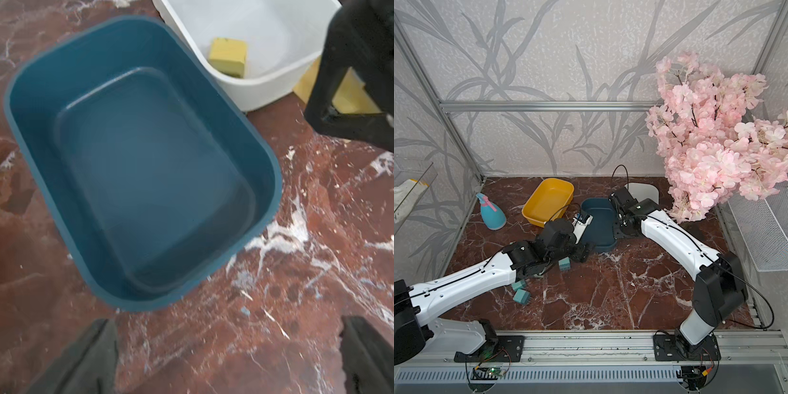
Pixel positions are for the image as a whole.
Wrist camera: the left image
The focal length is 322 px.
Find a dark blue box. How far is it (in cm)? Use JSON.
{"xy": [19, 114], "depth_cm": 28.3}
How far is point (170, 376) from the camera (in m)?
0.250
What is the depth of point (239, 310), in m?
0.271
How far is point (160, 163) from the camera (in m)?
0.323
